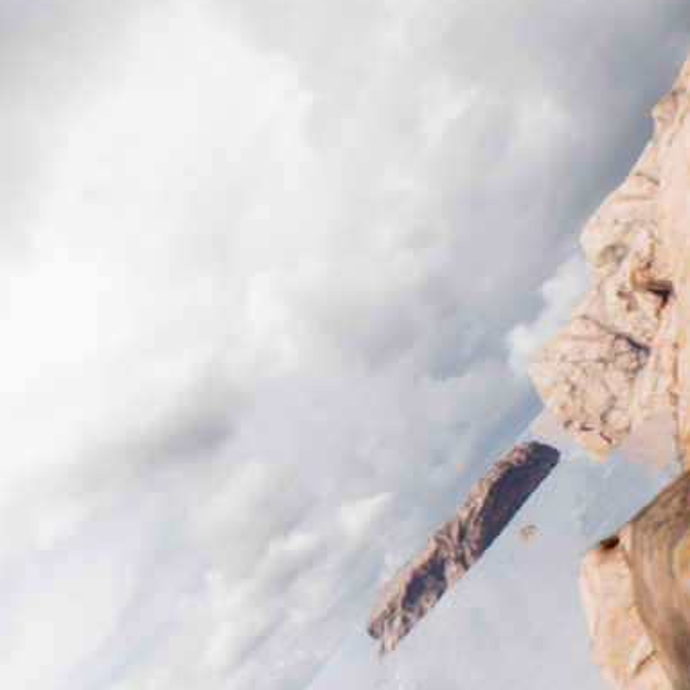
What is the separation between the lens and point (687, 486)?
1028cm

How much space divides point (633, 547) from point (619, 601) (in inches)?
527

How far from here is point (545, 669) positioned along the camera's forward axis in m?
82.2

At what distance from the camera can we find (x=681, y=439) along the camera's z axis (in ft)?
54.8

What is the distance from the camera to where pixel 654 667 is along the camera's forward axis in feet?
47.3

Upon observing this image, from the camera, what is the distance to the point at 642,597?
1039 cm

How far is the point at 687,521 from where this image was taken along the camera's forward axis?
9528 millimetres

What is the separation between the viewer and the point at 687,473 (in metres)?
11.0

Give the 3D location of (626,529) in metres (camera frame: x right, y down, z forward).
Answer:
(5.17, 3.60, 11.79)

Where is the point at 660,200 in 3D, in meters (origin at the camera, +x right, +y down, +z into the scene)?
(9.37, -4.31, 19.92)

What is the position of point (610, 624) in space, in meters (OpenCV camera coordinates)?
(9.11, 10.12, 21.74)

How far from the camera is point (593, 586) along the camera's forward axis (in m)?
28.5

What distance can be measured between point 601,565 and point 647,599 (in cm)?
1710

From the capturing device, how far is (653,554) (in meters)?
10.1
